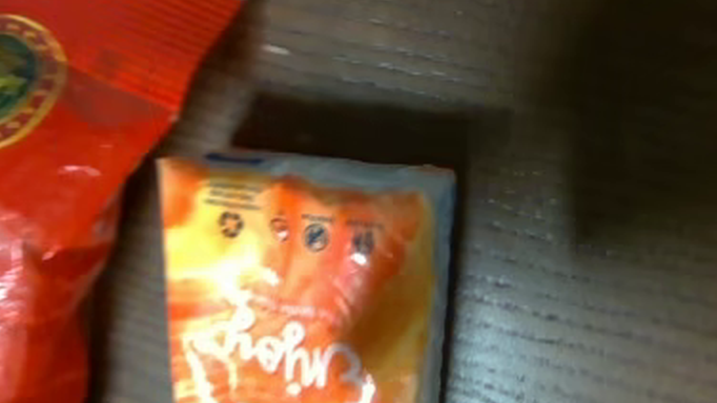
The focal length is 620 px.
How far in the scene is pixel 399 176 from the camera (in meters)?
0.107

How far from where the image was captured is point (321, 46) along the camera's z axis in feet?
0.412

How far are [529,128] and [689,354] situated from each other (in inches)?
2.17

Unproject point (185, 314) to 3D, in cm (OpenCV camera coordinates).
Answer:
(-3.1, 2.1, 11.4)

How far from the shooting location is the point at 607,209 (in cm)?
11.6

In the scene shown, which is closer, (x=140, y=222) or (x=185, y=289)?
(x=185, y=289)

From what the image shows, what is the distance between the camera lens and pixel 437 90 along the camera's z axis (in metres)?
0.121

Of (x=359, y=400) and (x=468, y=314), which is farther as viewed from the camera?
(x=468, y=314)

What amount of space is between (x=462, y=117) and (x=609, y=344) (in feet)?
0.180

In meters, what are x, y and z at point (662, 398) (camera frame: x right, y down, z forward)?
(0.063, 0.040, 0.121)

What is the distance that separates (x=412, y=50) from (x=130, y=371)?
0.108 meters

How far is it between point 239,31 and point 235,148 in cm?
2.4

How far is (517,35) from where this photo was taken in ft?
0.375

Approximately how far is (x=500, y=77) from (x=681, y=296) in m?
0.055

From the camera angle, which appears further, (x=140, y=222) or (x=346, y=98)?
(x=140, y=222)

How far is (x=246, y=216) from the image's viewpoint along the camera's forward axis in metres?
0.107

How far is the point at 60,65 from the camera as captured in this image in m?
0.119

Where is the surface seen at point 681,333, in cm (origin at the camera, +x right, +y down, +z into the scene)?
(6.4, 2.6, 11.7)

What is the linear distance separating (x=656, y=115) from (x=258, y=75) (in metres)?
0.078

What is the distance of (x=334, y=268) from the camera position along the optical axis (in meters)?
0.104

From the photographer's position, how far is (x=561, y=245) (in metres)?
0.120
